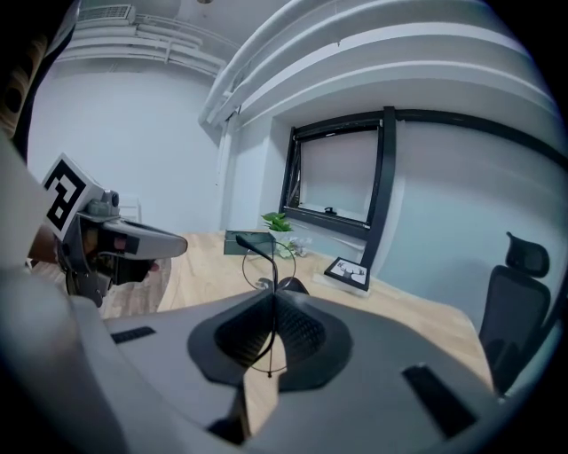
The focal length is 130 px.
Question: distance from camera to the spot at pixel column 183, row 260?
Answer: 46 cm

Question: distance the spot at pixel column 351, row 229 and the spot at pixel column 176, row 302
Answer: 104 cm

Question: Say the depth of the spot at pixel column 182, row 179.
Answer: 156 cm

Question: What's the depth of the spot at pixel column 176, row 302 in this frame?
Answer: 27 cm

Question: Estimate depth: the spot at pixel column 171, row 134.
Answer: 130 cm

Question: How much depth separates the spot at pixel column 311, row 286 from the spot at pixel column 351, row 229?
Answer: 47 cm

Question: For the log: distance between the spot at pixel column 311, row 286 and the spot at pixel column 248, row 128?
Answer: 182 cm

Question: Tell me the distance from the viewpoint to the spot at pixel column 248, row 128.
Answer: 143 cm

